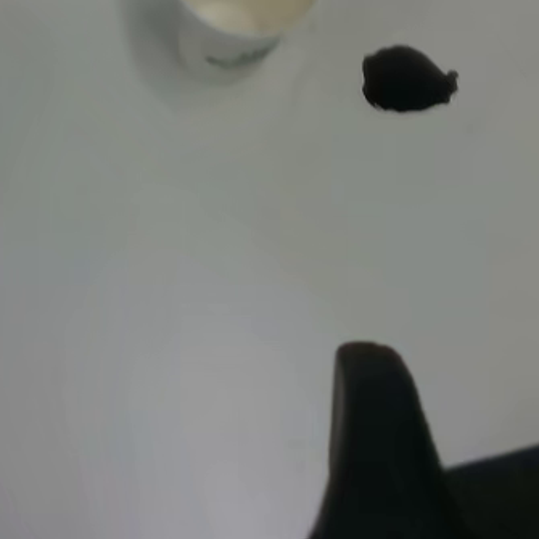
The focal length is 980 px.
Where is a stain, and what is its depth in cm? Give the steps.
Pixel: (403, 81)
Edges: (364, 78), (457, 78)
Span in pixels = 457 - 364 = 93 px
Real span: about 6.6 cm
Distance from the camera = focal length * real span / span in pixels = 980 * 6.6 / 93 = 69.5 cm
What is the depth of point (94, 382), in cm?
61.3
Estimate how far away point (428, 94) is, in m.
0.69
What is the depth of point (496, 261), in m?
0.66
